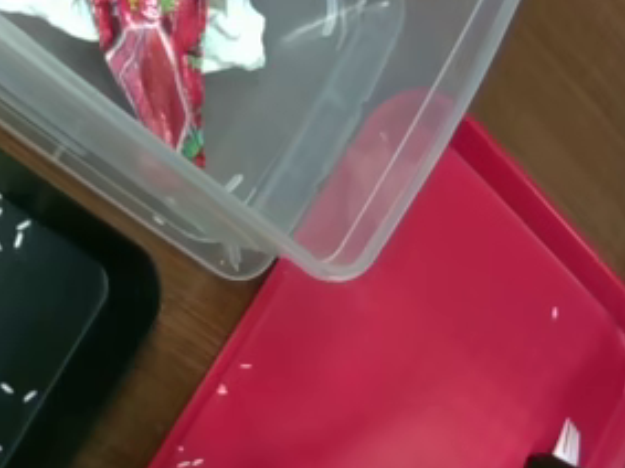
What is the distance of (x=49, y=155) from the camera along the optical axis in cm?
30.3

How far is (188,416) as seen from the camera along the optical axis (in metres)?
0.345

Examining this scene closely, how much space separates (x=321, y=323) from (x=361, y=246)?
0.121m

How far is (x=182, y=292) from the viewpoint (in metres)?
0.344

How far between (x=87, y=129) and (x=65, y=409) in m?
0.127

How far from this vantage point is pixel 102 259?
314 millimetres

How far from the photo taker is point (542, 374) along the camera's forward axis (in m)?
0.484

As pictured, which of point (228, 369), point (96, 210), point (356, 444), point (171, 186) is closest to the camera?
point (171, 186)

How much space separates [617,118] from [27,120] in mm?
396

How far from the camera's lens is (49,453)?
28.8 cm

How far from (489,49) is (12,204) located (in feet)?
0.684

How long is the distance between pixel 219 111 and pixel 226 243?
65 millimetres

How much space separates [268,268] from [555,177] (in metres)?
0.224

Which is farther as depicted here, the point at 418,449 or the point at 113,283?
the point at 418,449

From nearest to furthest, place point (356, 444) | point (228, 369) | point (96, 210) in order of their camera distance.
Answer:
point (96, 210) → point (228, 369) → point (356, 444)

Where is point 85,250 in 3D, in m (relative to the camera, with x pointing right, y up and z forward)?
(-0.102, -0.007, 0.311)

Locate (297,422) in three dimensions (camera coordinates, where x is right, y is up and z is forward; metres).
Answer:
(-0.009, -0.099, 0.382)

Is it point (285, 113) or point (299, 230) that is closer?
point (299, 230)

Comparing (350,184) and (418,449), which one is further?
(418,449)

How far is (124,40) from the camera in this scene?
0.291 m

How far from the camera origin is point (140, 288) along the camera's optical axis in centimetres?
30.4

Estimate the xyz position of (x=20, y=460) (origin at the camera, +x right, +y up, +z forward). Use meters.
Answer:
(-0.125, -0.098, 0.292)

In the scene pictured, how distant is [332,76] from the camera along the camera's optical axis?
38.6cm
